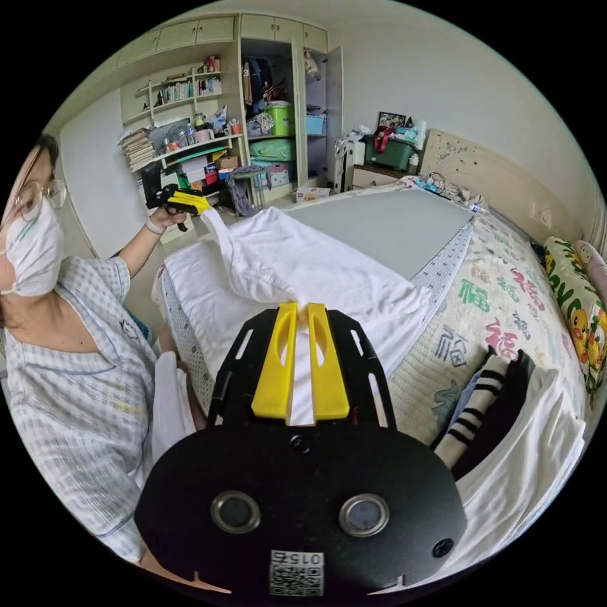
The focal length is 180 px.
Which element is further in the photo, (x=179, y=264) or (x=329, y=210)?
(x=329, y=210)

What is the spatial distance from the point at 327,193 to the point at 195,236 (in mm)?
1971

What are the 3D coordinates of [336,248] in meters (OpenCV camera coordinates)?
(0.107, -0.182, 0.531)

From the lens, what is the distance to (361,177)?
192.1 cm

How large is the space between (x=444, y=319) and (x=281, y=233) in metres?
0.573

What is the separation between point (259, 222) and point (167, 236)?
2368mm

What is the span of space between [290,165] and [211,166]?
134.5 cm

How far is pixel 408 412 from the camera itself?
0.265 meters

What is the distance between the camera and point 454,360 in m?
0.309

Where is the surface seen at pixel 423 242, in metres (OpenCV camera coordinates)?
(0.477, -0.255, 0.578)

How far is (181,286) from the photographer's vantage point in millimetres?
446

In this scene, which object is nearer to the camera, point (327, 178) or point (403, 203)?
point (403, 203)

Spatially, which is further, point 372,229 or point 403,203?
point 403,203

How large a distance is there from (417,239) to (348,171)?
2.277 m

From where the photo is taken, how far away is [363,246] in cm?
53.8

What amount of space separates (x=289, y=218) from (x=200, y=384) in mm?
657

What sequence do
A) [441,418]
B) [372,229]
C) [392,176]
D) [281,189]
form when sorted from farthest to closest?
[281,189]
[392,176]
[372,229]
[441,418]

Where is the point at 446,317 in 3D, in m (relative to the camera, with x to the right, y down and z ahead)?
(0.371, 0.024, 0.370)

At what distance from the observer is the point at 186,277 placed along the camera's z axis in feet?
1.540

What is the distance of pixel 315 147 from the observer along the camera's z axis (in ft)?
8.536

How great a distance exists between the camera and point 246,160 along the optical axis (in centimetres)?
202.2

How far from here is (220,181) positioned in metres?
2.239

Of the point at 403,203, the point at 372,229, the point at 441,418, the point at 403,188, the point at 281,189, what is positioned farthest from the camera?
the point at 281,189
